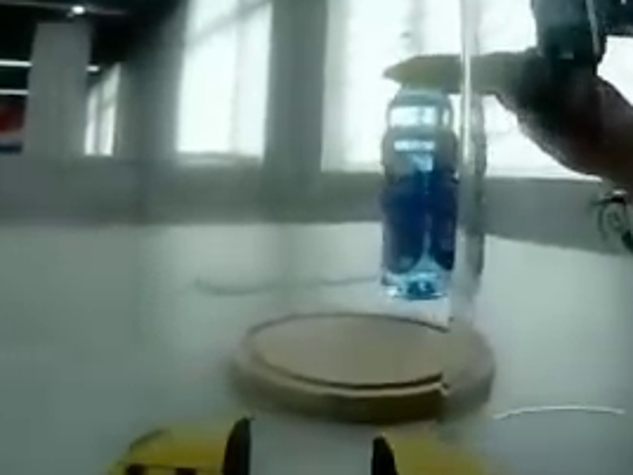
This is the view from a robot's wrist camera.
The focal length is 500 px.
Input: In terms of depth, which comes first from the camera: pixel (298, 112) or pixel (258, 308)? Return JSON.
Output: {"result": "pixel (258, 308)"}
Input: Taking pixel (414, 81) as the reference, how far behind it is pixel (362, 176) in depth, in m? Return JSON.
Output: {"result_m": 1.87}
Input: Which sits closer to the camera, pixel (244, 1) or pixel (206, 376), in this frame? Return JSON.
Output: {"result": "pixel (206, 376)"}
